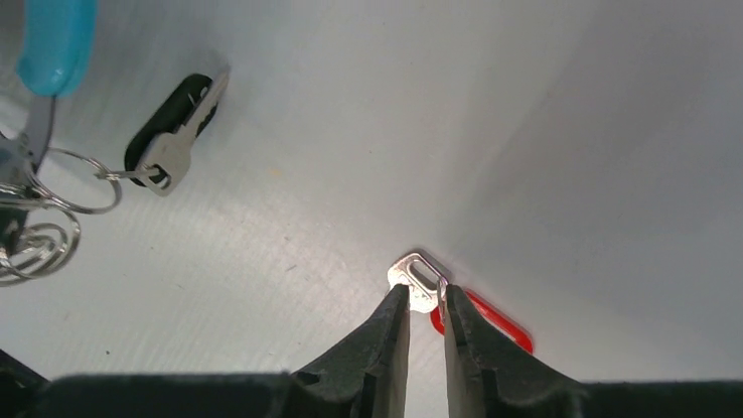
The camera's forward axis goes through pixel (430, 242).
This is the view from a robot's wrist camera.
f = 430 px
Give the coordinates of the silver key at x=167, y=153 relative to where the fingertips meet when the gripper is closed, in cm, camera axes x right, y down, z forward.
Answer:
-9.2, -4.9, 0.3
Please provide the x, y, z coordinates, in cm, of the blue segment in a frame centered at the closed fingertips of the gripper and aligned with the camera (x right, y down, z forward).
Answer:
-8.9, -7.1, -4.5
